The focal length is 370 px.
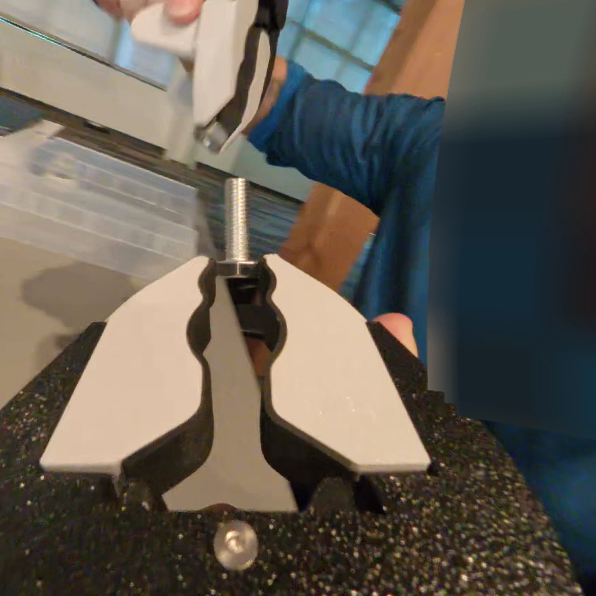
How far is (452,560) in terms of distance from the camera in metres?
0.05

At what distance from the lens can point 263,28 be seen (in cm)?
22.2

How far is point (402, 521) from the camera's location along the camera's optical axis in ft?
0.19

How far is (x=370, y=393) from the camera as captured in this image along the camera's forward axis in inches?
3.11

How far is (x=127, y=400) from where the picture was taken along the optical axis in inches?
2.73

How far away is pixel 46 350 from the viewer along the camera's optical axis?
32.7 cm

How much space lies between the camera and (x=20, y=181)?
39.1cm

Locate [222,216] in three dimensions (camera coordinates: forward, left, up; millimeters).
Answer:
(3545, 764, 794)

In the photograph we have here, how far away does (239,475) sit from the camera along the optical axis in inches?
12.91

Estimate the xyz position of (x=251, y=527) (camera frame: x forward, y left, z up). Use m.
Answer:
(0.051, 0.007, -0.031)

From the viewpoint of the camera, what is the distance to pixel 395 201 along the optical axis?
17.35 inches

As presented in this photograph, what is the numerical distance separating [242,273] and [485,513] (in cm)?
9.8

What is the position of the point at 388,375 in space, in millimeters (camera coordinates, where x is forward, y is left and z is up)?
(84, -18, -16)
